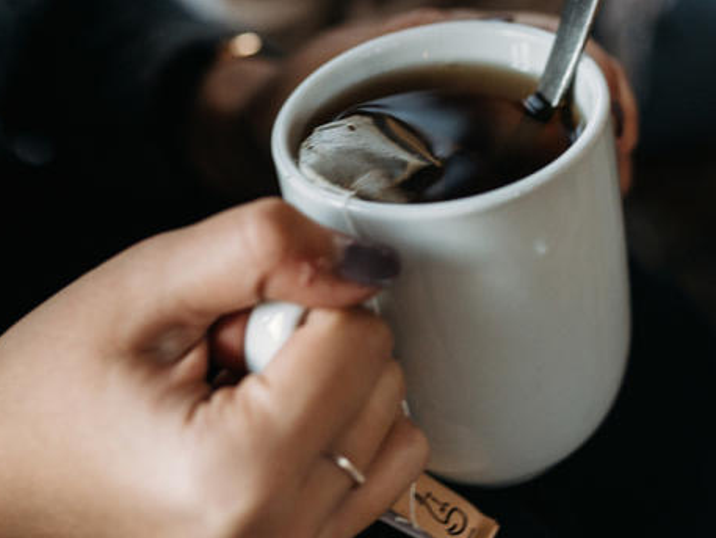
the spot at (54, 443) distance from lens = 0.283m
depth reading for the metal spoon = 0.322m
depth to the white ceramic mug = 0.294m
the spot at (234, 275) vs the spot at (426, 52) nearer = The spot at (234, 275)
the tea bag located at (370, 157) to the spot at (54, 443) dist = 0.096m
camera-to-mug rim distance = 0.281m
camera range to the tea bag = 0.311m
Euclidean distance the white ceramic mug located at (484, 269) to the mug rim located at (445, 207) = 0.021m
